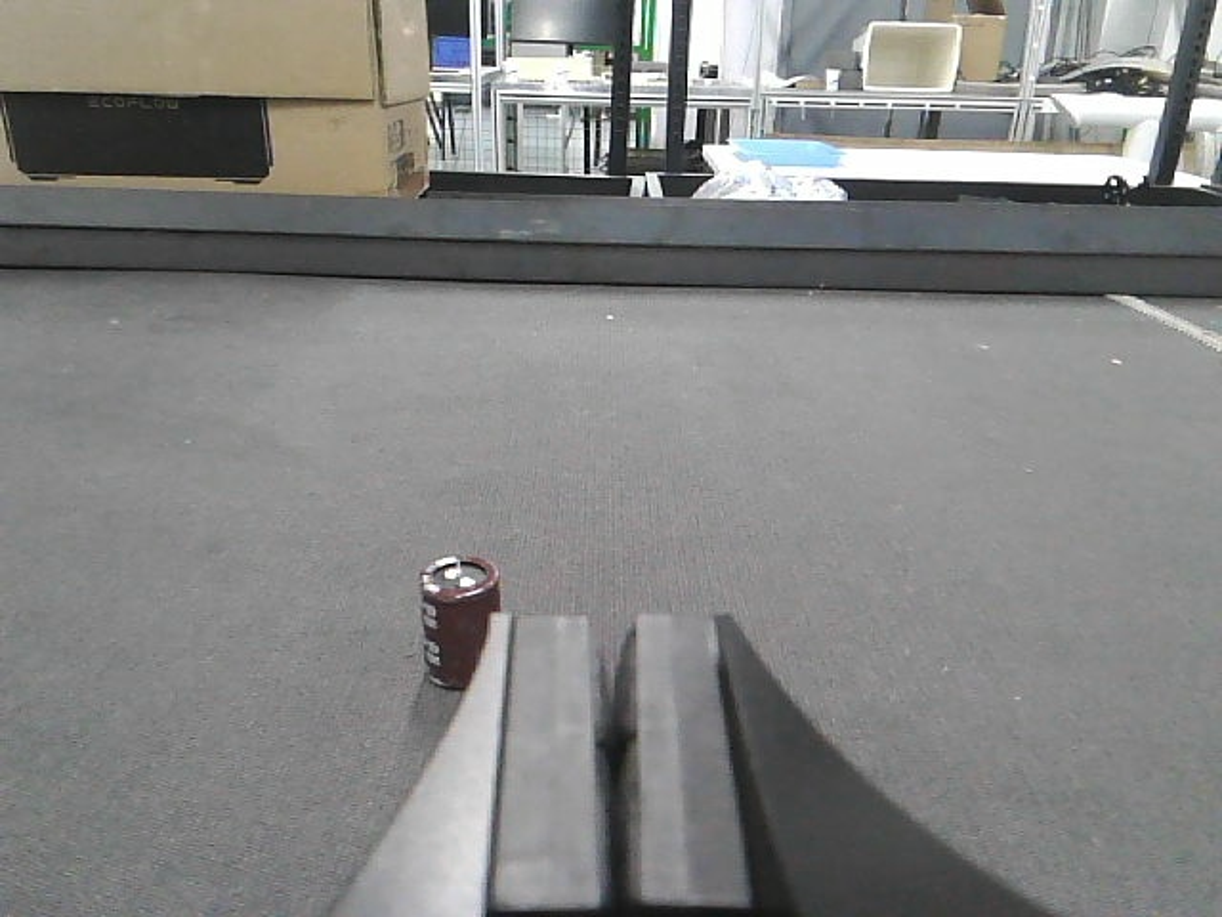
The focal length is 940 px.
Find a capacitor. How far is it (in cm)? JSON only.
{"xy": [455, 619], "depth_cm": 36.1}
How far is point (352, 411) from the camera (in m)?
0.610
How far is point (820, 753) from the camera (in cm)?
8.8
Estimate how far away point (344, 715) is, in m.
0.352
